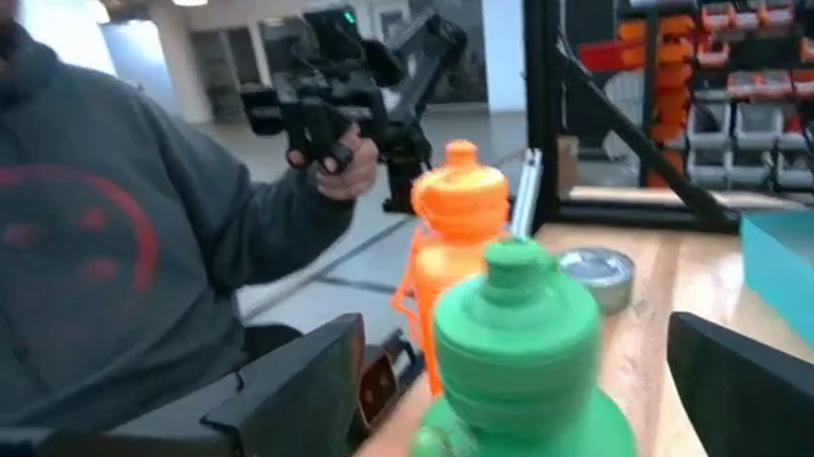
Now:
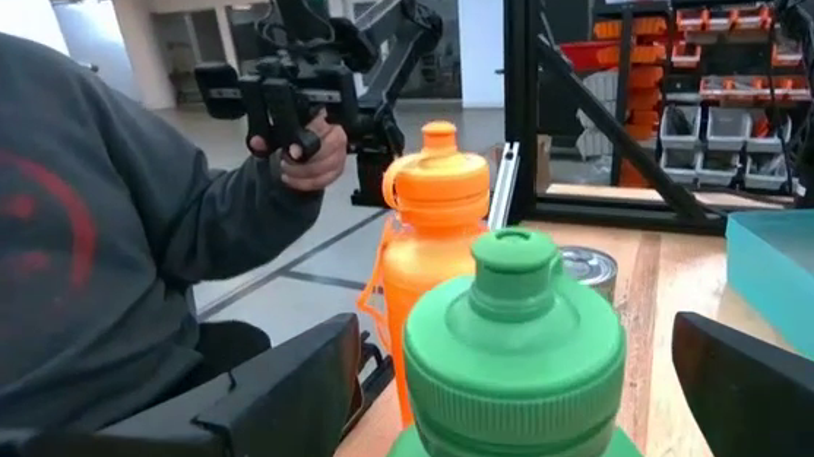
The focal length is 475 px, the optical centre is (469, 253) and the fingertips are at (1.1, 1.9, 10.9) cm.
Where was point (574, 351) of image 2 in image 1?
[560, 328]
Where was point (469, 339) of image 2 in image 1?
[481, 320]
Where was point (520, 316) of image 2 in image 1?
[519, 302]
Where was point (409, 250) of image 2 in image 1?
[438, 253]
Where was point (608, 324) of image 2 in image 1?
[588, 309]
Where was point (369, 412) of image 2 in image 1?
[401, 399]
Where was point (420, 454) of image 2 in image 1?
[447, 411]
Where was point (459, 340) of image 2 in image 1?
[473, 321]
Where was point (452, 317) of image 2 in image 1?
[468, 305]
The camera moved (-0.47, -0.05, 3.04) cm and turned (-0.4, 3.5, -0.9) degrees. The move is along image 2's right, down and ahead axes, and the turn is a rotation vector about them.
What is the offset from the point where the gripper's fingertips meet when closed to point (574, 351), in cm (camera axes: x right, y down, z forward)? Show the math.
Match in image 1: (560, 328)
Lens distortion: small
With the camera's turn undone = (560, 328) rotated by (0.4, -3.5, 0.9) degrees = (529, 325)
Shift in x = 529 − 574 = -45 px
Pixels from centre = 529 − 469 = 60 px
Depth = (focal length × move right − pixels from centre × move ahead) / shift = (475 × (-0.47) − 60 × 3.04) / (-45) = (-223.25 − 182.4) / (-45) = -405.65 / (-45) = 9.0 cm
Right of the camera = (x − centre x) × depth / focal length = (574 − 469) × 9.0 / 475 = 2.0 cm
Down from the camera = (y − centre y) × depth / focal length = (351 − 253) × 9.0 / 475 = 1.9 cm
Offset = (right, down, depth) − fingertips = (2.0, 1.9, 9.0) − (1.1, 1.9, 10.9) = (0.9, 0.0, -1.9) cm
Between the fingers? yes
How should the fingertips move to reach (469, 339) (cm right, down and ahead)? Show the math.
Match in image 1: (481, 320)
Lens distortion: small
With the camera's turn undone = (481, 320) rotated by (0.4, -3.5, 0.9) degrees = (451, 317)
Shift in y = 317 − 339 = -22 px
Pixels from centre = 317 − 253 = 64 px
Depth = (focal length × move down − pixels from centre × move ahead) / shift = (475 × (-0.05) − 64 × 3.04) / (-22) = (-23.75 − 194.56) / (-22) = -218.31 / (-22) = 9.9 cm
Right of the camera = (x − centre x) × depth / focal length = (469 − 469) × 9.9 / 475 = 0.0 cm
Down from the camera = (y − centre y) × depth / focal length = (339 − 253) × 9.9 / 475 = 1.8 cm
Offset = (right, down, depth) − fingertips = (0.0, 1.8, 9.9) − (1.1, 1.9, 10.9) = (-1.1, -0.1, -1.0) cm
Between the fingers? yes
